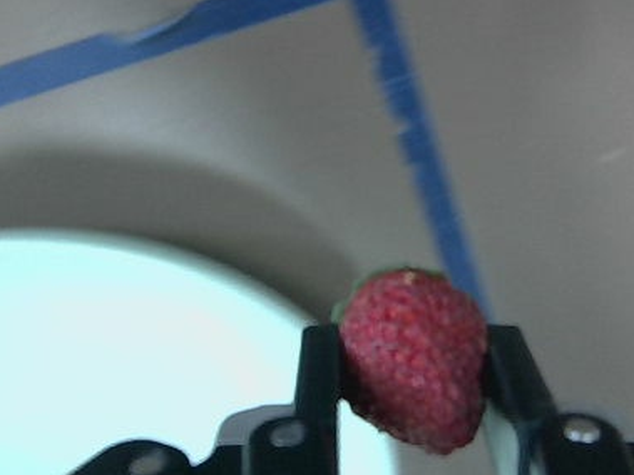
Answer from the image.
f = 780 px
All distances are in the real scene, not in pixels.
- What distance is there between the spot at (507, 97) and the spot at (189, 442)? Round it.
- 15 cm
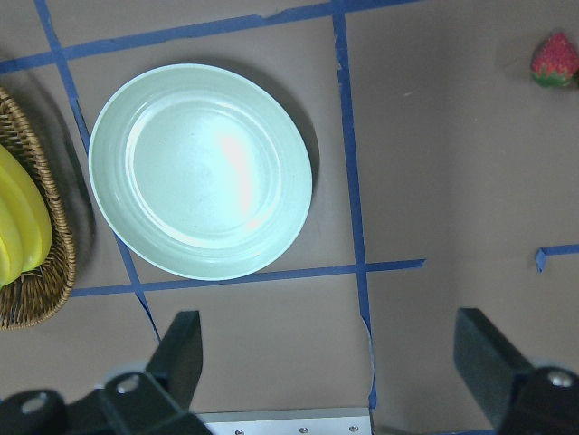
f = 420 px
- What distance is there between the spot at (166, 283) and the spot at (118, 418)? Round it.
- 38 cm
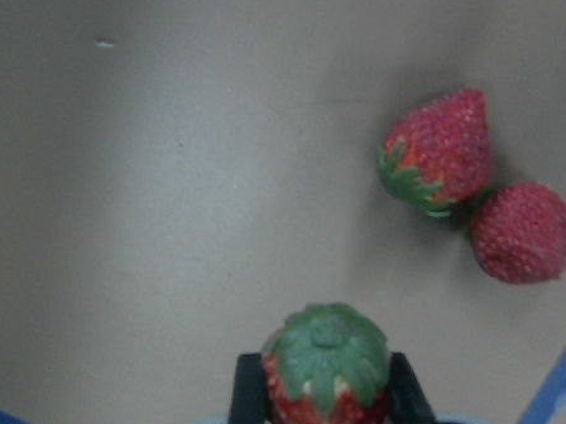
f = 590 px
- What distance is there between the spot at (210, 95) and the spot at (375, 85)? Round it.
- 5 cm
